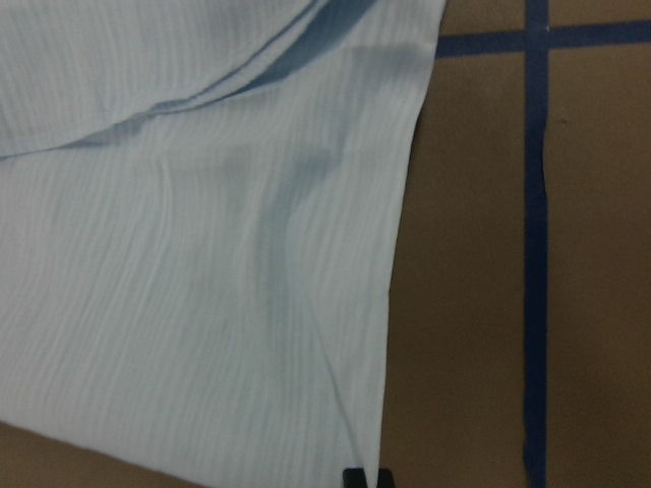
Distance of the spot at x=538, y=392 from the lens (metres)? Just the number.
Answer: 0.205
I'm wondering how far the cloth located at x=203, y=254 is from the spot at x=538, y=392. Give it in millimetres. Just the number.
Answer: 167
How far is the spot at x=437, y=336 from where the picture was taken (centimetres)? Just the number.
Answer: 21.3
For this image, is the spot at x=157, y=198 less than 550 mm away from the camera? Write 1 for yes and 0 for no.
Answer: 1
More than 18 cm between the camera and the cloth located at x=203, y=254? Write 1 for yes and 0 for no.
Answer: 1
